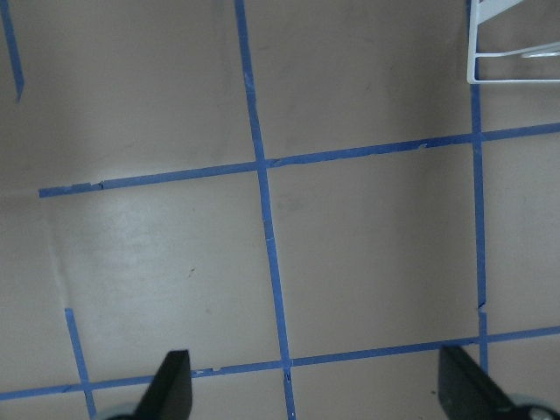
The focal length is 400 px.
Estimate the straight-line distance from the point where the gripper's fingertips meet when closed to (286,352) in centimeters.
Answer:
34.8

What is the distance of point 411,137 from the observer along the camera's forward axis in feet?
1.456

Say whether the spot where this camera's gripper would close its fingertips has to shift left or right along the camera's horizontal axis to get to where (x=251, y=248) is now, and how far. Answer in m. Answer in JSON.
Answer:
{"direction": "left", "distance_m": 0.049}

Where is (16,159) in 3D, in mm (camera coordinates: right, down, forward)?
(-296, -52, 443)

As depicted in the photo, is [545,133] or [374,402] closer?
[545,133]

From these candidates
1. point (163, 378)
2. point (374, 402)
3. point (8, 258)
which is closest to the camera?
point (163, 378)

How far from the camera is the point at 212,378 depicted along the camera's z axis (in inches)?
19.46

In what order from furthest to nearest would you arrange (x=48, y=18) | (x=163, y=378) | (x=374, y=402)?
(x=374, y=402)
(x=48, y=18)
(x=163, y=378)

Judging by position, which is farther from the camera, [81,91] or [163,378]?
[81,91]

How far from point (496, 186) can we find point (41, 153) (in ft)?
1.659

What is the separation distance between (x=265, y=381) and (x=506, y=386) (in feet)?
0.979

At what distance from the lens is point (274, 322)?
481mm

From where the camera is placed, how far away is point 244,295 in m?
0.475

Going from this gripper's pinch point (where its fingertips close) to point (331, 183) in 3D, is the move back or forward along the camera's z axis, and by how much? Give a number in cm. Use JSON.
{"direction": "forward", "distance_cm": 29.2}

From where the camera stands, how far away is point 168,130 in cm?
44.0

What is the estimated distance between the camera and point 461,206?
458 mm

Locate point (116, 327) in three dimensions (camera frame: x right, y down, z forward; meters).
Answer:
(-0.200, 0.143, 0.480)

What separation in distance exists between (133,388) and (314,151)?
0.362 metres

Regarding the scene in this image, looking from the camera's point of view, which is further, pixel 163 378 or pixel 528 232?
pixel 528 232

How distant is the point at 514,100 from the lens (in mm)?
437

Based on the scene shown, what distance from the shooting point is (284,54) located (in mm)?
427

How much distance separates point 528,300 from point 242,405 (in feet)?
1.209

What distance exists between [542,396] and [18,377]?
0.647m

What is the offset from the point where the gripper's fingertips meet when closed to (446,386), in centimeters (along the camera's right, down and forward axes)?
(4.5, 0.2, -2.1)

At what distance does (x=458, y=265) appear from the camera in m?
0.470

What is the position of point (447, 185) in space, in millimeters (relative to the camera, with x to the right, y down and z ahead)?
(182, -24, 454)

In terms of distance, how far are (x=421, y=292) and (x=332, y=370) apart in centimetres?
14.4
